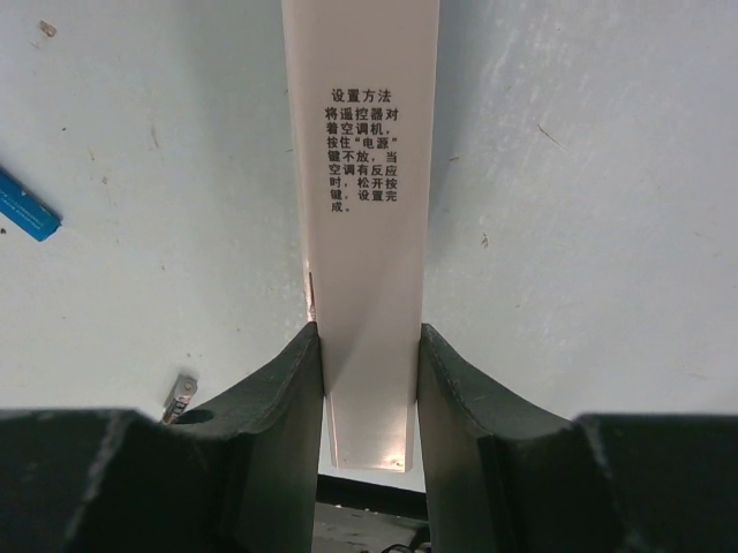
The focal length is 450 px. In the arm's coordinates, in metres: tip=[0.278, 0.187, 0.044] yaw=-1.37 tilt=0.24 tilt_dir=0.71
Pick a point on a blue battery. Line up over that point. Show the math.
Blue battery: at (21, 207)
Spot straight below the gripper: (370, 330)
Gap right in the picture ≈ -0.127 m
Gap up in the picture ≈ 0.029 m
Picture right, in the arm's axes = (cos(yaw), sin(yaw)) = (cos(-1.37), sin(-1.37)) = (0.199, -0.980)
Picture up, in the arm's axes = (-sin(yaw), cos(yaw)) = (0.980, 0.199)
Move = gap right * picture right + gap up * picture up = -0.127 * (0.199, -0.980) + 0.029 * (0.980, 0.199) = (0.003, 0.130) m
Target = tip + move = (0.278, 0.187) + (0.003, 0.130) = (0.281, 0.317) m
Length of the move = sqrt(0.003^2 + 0.130^2) = 0.130 m
Lined up already (within 0.02 m)? 0.130 >= 0.02, so no
